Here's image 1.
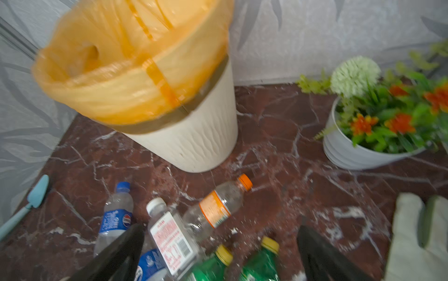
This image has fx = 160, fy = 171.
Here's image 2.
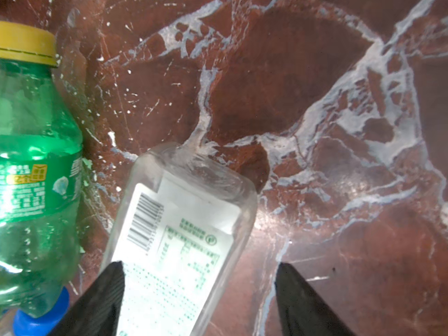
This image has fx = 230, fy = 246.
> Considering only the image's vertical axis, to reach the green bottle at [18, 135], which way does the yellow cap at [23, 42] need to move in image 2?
down
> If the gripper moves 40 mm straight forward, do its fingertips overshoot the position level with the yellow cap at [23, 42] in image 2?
no
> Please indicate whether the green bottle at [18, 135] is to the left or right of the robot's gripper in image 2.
left
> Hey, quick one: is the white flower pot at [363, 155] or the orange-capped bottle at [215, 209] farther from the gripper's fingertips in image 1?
the white flower pot
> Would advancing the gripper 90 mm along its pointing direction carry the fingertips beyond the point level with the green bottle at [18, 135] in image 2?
yes
